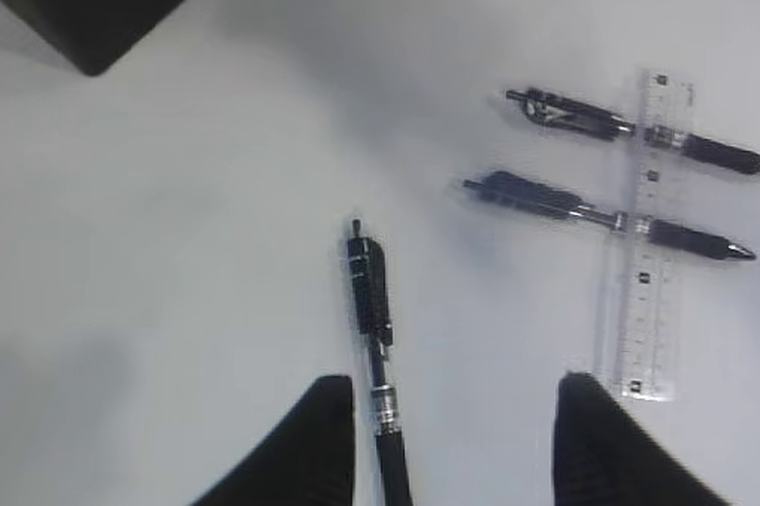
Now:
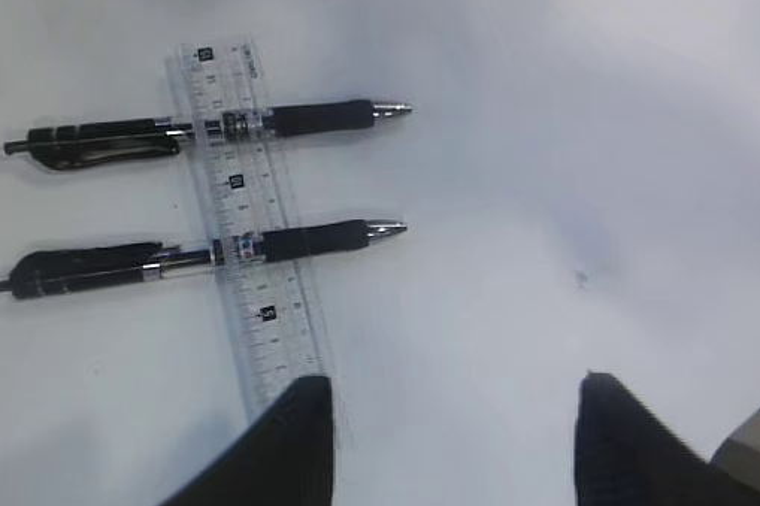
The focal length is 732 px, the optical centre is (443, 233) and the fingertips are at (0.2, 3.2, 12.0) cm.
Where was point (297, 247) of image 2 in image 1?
[675, 240]
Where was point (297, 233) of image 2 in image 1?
[679, 230]
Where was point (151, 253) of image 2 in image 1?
[576, 203]
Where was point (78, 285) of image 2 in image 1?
[522, 207]
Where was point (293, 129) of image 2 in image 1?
[700, 155]
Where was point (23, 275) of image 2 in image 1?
[491, 184]
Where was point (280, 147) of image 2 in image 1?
[688, 164]
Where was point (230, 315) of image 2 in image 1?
[618, 268]
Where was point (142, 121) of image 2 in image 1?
[603, 111]
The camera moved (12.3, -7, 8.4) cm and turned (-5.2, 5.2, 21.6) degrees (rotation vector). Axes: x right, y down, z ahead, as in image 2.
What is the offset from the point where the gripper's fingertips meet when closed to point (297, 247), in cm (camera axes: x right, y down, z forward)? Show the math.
Match in image 1: (675, 240)
Lens distortion: small
With the camera's turn undone = (675, 240) rotated by (5.2, -5.2, -21.6) degrees = (581, 103)
Parallax in x = 581 − 297 = 284 px
Pixels from centre = 581 − 443 = 138 px
Depth = (focal length × move right − pixels from centre × move ahead) ÷ parallax = (732 × 12.3 − 138 × 8.4) ÷ 284 = (9003.6 − 1159.2) ÷ 284 = 7844.4 ÷ 284 = 27.6 cm
Right of the camera = (x − centre x) × depth ÷ focal length = (297 − 443) × 27.6 ÷ 732 = -5.5 cm
Down from the camera = (y − centre y) × depth ÷ focal length = (247 − 233) × 27.6 ÷ 732 = 0.5 cm
From the fingertips = (right, down, depth) − fingertips = (-5.5, 0.5, 27.6) − (0.2, 3.2, 12.0) = (-5.7, -2.7, 15.6) cm
Would closing now pinch that exact spot? no
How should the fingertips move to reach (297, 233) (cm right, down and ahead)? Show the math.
Match in image 1: (679, 230)
Lens distortion: small
With the camera's turn undone = (679, 230) rotated by (5.2, -5.2, -21.6) degrees = (581, 92)
Parallax in x = 581 − 297 = 284 px
Pixels from centre = 581 − 443 = 138 px
Depth = (focal length × move right − pixels from centre × move ahead) ÷ parallax = (732 × 12.3 − 138 × 8.4) ÷ 284 = (9003.6 − 1159.2) ÷ 284 = 7844.4 ÷ 284 = 27.6 cm
Right of the camera = (x − centre x) × depth ÷ focal length = (297 − 443) × 27.6 ÷ 732 = -5.5 cm
Down from the camera = (y − centre y) × depth ÷ focal length = (233 − 233) × 27.6 ÷ 732 = 0.0 cm
From the fingertips = (right, down, depth) − fingertips = (-5.5, 0.0, 27.6) − (0.2, 3.2, 12.0) = (-5.7, -3.2, 15.6) cm
Would closing now pinch that exact spot? no
